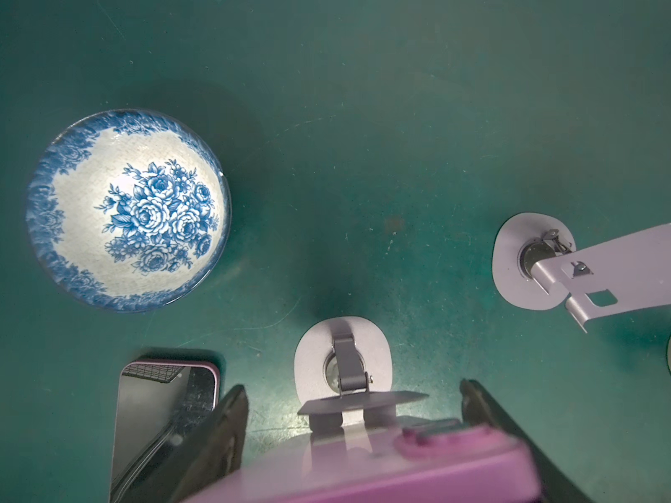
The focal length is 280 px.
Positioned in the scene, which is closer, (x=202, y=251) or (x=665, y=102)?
(x=202, y=251)

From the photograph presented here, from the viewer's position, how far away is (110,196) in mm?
214

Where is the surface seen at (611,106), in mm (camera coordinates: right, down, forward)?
(269, -132, 256)

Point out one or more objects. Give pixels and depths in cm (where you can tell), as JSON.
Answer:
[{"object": "blue-white bowl", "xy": [128, 208], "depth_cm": 22.0}, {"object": "phone", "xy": [387, 470]}]

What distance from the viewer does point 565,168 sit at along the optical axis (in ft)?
0.830

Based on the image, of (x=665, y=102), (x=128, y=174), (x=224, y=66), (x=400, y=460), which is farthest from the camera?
(x=665, y=102)

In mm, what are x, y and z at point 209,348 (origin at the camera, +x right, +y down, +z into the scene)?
(-101, 74, 237)

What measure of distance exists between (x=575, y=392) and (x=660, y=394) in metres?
0.089

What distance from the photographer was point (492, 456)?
6.1 cm

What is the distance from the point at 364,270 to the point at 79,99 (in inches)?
10.37

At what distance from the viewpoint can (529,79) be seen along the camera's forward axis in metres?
0.252

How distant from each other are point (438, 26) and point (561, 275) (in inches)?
8.92

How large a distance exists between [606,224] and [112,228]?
16.68 inches

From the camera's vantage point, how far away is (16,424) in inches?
9.02

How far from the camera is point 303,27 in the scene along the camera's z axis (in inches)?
9.52

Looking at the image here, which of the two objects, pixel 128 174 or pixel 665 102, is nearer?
pixel 128 174

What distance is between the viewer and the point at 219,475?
0.269 feet

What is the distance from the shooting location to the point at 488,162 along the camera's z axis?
24.9 centimetres
